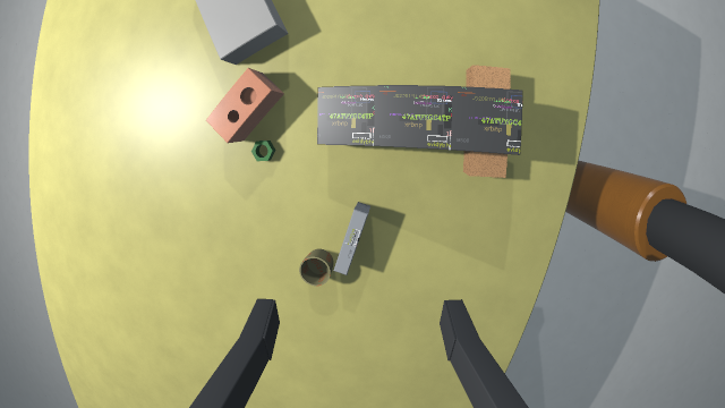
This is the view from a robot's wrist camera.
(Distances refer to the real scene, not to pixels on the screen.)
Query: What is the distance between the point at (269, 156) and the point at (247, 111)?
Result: approximately 2 in
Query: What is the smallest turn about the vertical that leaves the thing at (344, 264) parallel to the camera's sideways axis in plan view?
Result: approximately 72°
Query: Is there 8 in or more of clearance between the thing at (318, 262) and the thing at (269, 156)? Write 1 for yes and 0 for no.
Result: 0
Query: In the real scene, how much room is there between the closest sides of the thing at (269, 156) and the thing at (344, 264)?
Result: approximately 4 in
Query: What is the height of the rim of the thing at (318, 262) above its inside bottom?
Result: approximately 1 in
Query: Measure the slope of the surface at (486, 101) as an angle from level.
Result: approximately 13°
